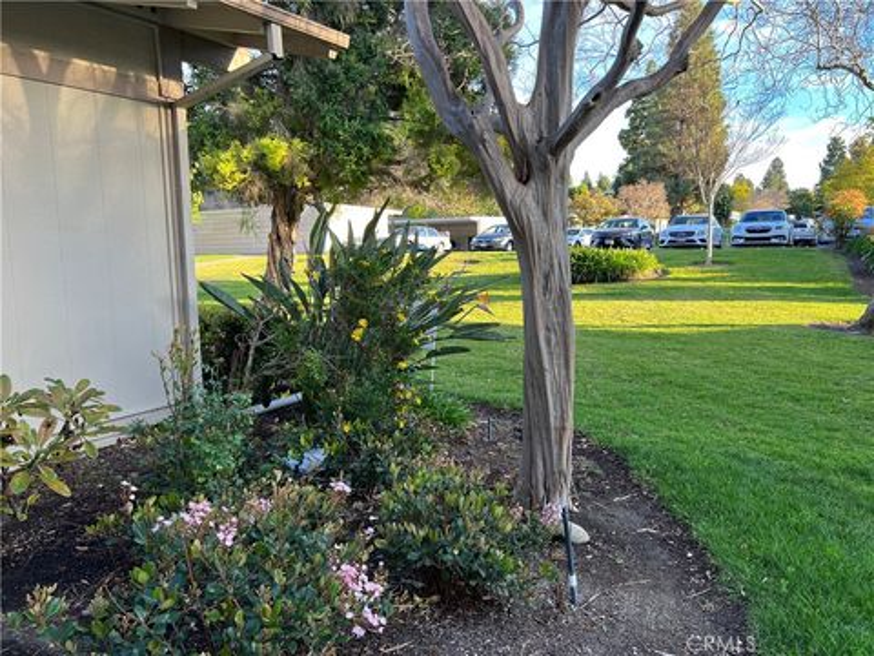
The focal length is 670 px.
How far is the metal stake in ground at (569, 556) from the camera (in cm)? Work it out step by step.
Endpoints: (565, 508), (574, 606)
Real size ≈ 38.2 cm
Size in pixels = √((574 − 565)² + (606 − 508)²) = 98 px
Distance from the camera = focal length × real size / size in pixels = 670 × 38.2 / 98 = 261.2 cm
